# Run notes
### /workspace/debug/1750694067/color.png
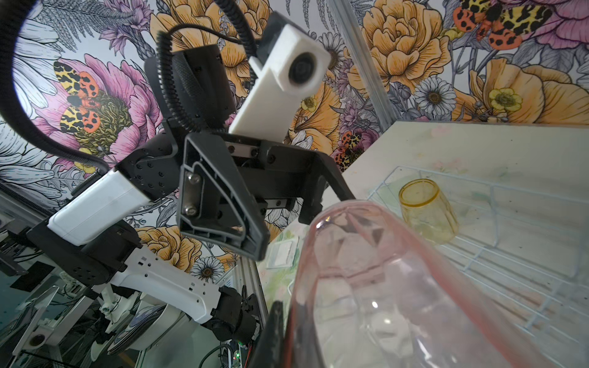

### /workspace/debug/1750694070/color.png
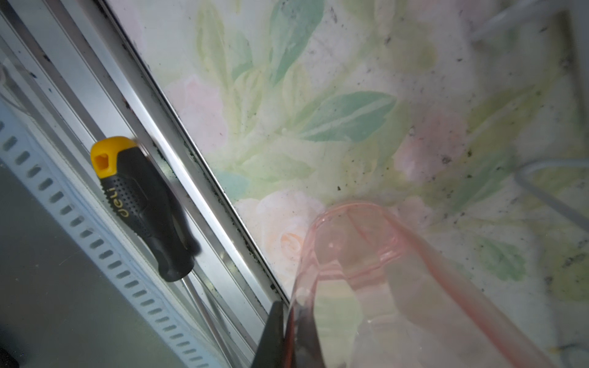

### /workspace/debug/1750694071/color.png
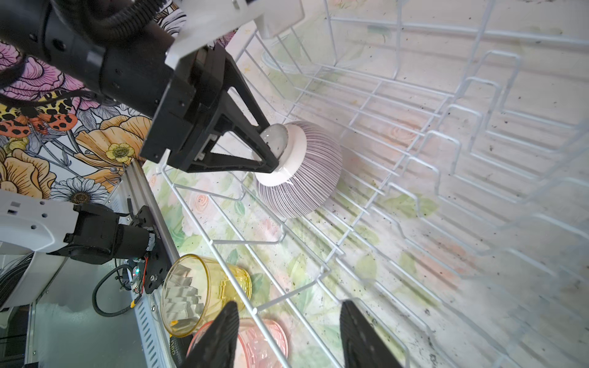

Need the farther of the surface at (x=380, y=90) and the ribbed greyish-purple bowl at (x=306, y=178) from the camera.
surface at (x=380, y=90)
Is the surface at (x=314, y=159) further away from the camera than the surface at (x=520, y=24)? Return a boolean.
False
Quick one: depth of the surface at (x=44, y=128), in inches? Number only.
18.9
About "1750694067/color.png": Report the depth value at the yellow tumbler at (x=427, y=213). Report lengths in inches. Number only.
13.3
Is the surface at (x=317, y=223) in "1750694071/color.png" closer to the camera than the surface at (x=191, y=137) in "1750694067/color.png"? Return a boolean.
False
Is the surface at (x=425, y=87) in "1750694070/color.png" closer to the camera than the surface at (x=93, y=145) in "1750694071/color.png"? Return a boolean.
True
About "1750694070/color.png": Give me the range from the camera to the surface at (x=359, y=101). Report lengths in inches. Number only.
4.5
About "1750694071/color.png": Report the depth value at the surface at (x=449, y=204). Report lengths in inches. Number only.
8.6
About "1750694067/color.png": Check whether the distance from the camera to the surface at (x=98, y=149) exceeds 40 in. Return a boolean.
False
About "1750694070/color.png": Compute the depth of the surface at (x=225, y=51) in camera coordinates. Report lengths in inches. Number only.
4.5
